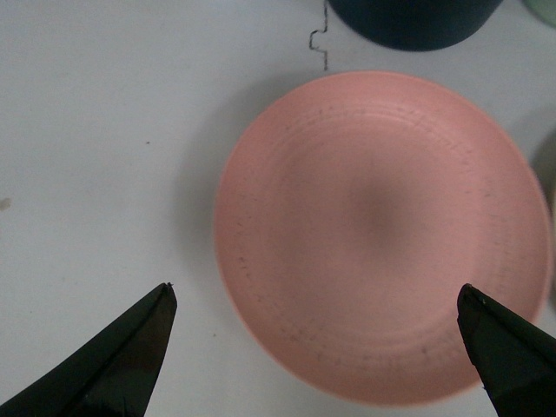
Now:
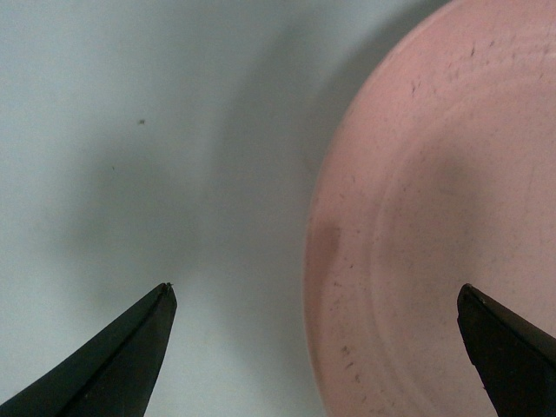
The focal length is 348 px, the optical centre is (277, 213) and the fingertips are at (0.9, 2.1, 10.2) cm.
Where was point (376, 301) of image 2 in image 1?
[264, 237]
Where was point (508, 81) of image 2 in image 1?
[343, 126]
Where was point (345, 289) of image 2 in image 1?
[245, 229]
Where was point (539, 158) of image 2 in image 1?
[358, 167]
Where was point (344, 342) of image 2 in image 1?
[241, 255]
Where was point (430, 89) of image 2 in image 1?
[298, 129]
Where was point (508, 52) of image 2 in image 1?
[341, 112]
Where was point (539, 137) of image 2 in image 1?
[359, 155]
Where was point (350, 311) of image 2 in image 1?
[247, 240]
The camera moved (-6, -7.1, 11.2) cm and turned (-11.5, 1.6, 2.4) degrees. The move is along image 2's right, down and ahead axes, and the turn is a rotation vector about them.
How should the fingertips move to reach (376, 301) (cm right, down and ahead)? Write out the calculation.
In image 1: (264, 237)
Lens distortion: small
With the camera's turn undone = (264, 237) rotated by (11.5, -1.6, -2.4) degrees = (254, 168)
Shift in y = 168 - 301 = -133 px
Pixels from centre = 168 - 213 = -45 px
Depth = (focal length × move down - pixels from centre × move ahead) / shift = (348 × (-7.1) - (-45) × 11.2) / (-133) = (-2470.8 - (-504)) / (-133) = -1966.8 / (-133) = 14.8 cm
Right of the camera = (x - centre x) × depth / focal length = (376 - 277) × 14.8 / 348 = 4.2 cm
Down from the camera = (y - centre y) × depth / focal length = (301 - 213) × 14.8 / 348 = 3.7 cm
Offset = (right, down, depth) - fingertips = (4.2, 3.7, 14.8) - (0.9, 2.1, 10.2) = (3.3, 1.6, 4.6) cm
Between the fingers? no
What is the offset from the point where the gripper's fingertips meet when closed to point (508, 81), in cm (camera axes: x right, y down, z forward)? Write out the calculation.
In image 1: (343, 126)
Lens distortion: small
With the camera's turn undone = (343, 126) rotated by (11.5, -1.6, -2.4) degrees = (332, 45)
Shift in x = 332 - 508 = -176 px
Pixels from centre = 332 - 277 = 55 px
Depth = (focal length × move right - pixels from centre × move ahead) / shift = (348 × (-6) - 55 × 11.2) / (-176) = (-2088 - 616) / (-176) = -2704 / (-176) = 15.4 cm
Right of the camera ≈ 10.4 cm
Down from the camera ≈ -5.9 cm
Offset = (right, down, depth) - fingertips = (10.4, -5.9, 15.4) - (0.9, 2.1, 10.2) = (9.5, -8.0, 5.2) cm
Between the fingers? no
